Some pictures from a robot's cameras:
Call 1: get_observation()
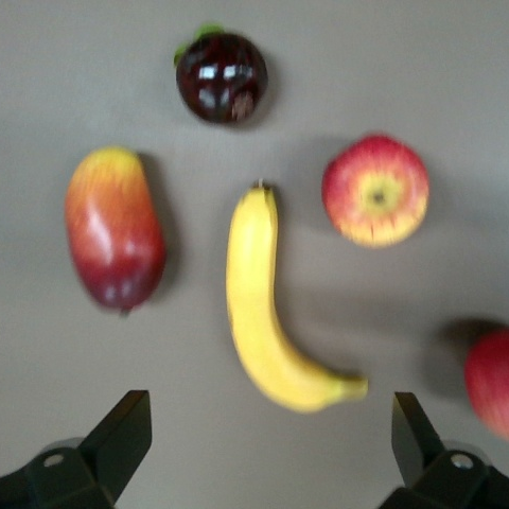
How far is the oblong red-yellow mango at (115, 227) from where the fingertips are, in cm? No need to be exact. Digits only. 19
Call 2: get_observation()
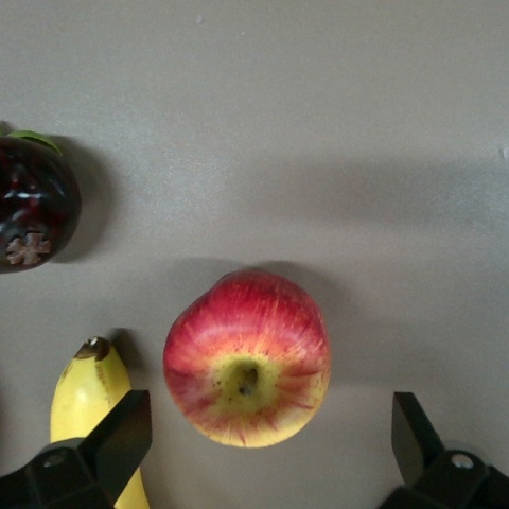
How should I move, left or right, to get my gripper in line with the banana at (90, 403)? left
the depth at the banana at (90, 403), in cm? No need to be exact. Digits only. 19
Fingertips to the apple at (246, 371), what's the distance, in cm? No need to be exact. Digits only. 2
